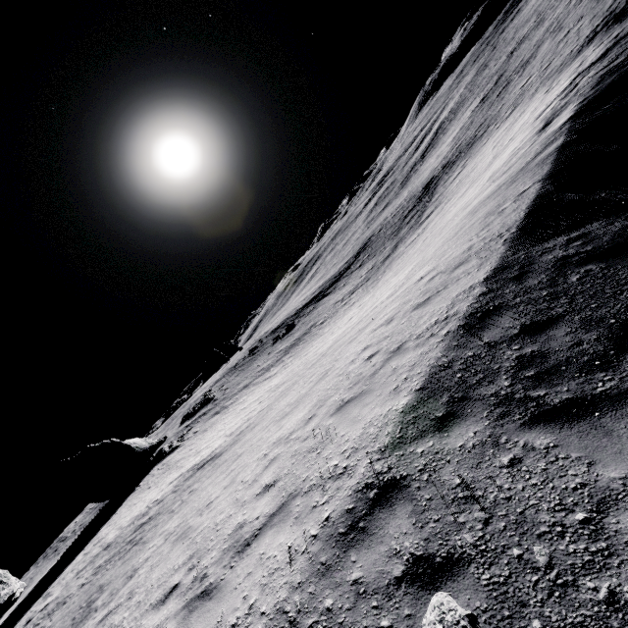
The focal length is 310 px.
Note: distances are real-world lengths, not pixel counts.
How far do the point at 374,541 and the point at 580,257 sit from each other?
6.67 m

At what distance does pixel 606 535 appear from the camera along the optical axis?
2.65 metres

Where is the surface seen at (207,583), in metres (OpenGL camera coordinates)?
(-1.76, -4.45, -5.19)

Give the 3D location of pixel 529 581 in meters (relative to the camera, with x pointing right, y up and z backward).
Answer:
(1.83, -2.28, -2.67)

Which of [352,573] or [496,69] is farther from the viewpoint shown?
[496,69]

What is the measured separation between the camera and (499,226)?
10.2 meters

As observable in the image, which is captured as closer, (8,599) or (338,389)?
(338,389)

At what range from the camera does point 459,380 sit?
5230mm

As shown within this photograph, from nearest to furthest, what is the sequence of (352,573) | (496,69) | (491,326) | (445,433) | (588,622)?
(588,622), (352,573), (445,433), (491,326), (496,69)

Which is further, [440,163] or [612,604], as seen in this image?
[440,163]

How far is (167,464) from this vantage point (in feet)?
83.1

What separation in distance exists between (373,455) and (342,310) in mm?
28295

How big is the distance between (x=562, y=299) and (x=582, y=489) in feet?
12.3

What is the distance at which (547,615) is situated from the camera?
2453mm

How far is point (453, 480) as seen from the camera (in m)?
3.79

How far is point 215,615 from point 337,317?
28.4 m

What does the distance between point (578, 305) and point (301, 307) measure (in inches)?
1923

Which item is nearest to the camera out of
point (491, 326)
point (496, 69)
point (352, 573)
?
point (352, 573)

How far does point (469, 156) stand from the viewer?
113ft

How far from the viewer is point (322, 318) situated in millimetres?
38062

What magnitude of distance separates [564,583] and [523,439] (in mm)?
1515

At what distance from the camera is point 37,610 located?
15.9m

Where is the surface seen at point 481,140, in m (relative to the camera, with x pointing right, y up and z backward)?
(18.12, 18.75, -34.00)
